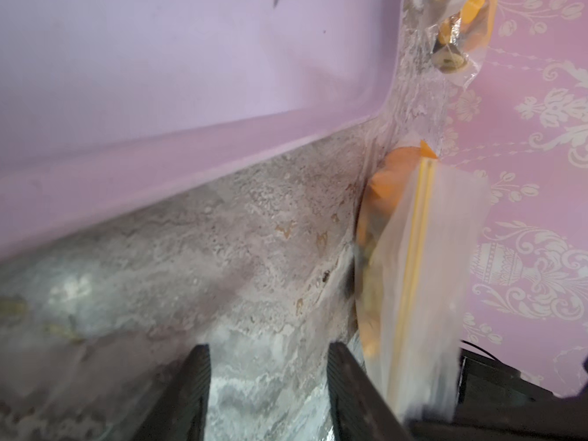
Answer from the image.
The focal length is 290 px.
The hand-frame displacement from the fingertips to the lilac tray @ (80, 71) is one inch left, three inches up and zero inches back.
